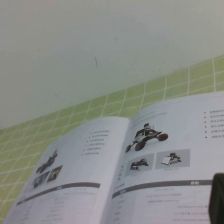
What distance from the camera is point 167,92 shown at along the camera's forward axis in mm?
537

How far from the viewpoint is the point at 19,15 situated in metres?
0.572

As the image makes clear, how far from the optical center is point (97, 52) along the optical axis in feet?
1.932

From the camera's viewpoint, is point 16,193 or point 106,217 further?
point 16,193

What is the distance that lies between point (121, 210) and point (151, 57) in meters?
0.332

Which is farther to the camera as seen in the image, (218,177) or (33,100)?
(33,100)

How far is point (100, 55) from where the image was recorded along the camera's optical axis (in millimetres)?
593

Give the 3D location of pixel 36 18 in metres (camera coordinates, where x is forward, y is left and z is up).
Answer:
(0.569, 0.148, 0.184)

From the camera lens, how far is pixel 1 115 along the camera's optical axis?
2.483 feet

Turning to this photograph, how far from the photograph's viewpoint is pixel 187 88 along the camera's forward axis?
0.513 m

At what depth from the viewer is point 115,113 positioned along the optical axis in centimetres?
57.2

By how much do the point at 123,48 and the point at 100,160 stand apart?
241 millimetres

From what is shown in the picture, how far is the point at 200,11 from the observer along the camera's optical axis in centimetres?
49.6

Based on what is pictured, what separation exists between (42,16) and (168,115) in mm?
317

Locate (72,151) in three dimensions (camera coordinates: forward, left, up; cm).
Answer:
(52.3, 7.2, -7.3)

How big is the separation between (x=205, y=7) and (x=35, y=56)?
0.359 m

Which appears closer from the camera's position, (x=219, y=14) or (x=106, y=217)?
(x=106, y=217)
